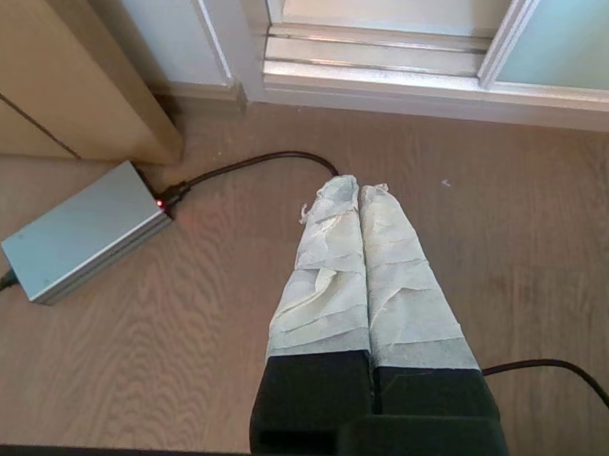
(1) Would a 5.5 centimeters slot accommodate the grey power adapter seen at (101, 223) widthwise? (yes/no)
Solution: no
